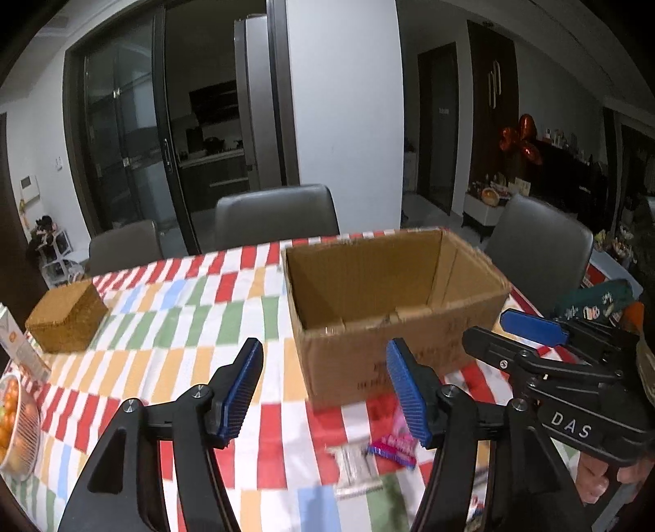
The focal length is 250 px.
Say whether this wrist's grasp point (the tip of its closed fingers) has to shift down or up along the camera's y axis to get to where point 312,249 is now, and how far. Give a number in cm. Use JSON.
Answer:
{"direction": "up", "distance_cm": 7.1}

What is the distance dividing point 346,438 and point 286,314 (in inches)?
9.19

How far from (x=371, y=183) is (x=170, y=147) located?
1.199m

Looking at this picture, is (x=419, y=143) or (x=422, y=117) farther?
(x=419, y=143)

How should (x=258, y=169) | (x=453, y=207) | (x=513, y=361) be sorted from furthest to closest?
(x=453, y=207) → (x=258, y=169) → (x=513, y=361)

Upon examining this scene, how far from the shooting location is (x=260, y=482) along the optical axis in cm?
20.1

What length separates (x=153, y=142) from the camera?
3.564 ft

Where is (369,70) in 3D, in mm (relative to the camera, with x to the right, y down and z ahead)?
(233, -1070, 954)

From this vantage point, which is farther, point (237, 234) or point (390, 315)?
point (237, 234)

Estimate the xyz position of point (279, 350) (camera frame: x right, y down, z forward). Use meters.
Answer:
(-0.067, 0.107, 0.362)

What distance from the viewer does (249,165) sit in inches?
55.94

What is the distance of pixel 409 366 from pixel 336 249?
0.230m

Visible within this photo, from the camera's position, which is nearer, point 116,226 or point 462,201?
point 116,226

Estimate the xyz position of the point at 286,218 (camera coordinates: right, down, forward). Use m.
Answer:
(-0.112, -0.177, 0.727)

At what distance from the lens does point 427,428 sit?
0.064 m

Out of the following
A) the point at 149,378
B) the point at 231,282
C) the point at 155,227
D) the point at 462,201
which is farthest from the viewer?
the point at 462,201

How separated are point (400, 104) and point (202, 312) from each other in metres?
1.347

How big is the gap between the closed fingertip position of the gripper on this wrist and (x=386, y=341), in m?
0.097

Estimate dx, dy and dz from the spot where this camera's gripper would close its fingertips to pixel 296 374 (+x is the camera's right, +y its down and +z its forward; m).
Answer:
(-0.038, 0.096, 0.195)

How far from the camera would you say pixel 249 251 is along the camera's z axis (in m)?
0.617

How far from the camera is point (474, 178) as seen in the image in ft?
6.819

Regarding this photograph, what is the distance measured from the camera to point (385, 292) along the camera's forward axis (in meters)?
0.370

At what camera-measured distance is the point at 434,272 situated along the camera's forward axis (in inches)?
14.49

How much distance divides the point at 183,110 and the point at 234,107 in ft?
2.427

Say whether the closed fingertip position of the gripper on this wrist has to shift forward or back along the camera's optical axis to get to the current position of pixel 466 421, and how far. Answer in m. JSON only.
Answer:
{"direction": "back", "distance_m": 0.071}

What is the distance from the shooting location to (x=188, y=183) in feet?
9.475

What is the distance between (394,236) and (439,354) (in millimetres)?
160
